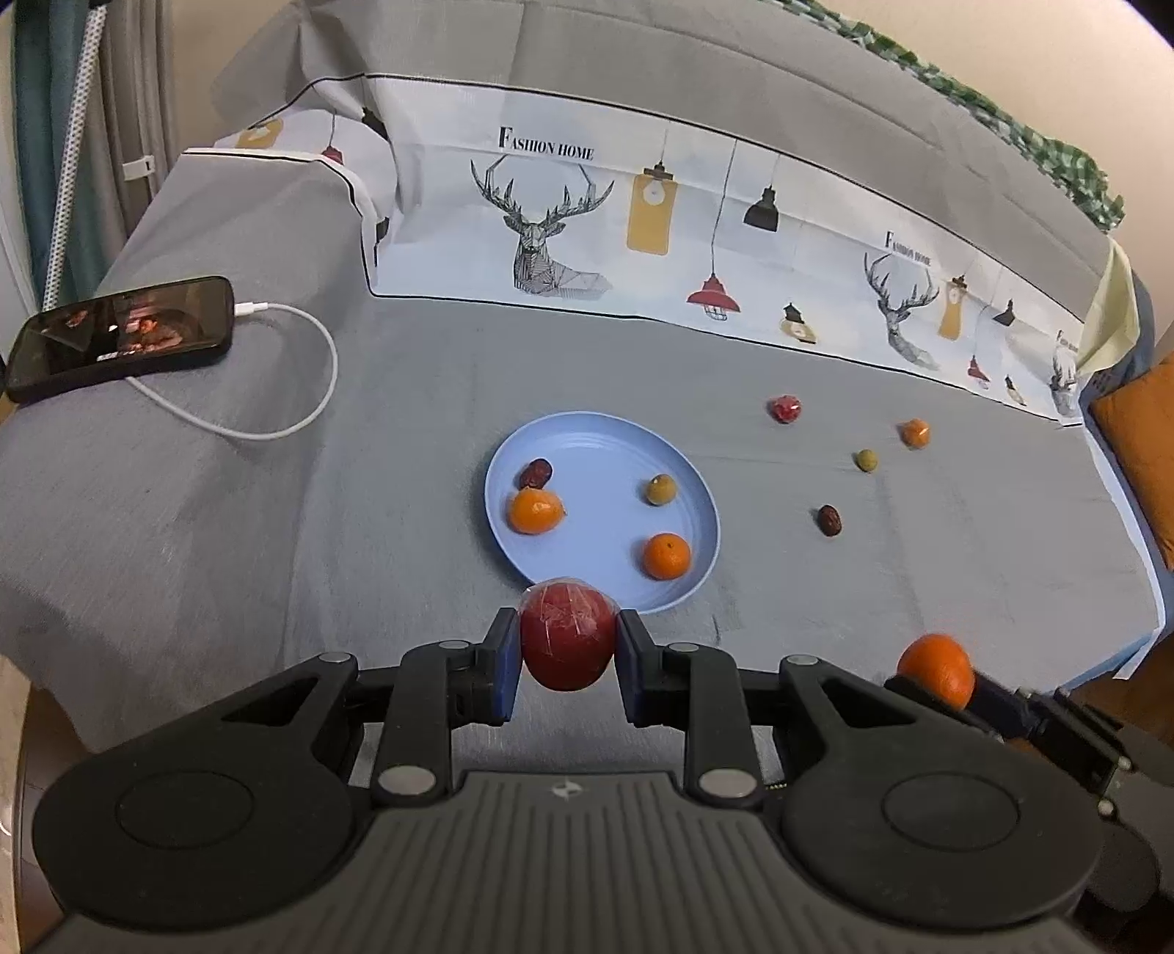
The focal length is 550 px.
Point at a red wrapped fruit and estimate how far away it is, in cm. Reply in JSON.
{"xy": [567, 635], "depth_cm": 13.1}
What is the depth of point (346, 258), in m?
0.46
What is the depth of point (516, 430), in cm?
50.0
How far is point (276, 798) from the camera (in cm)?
5.1
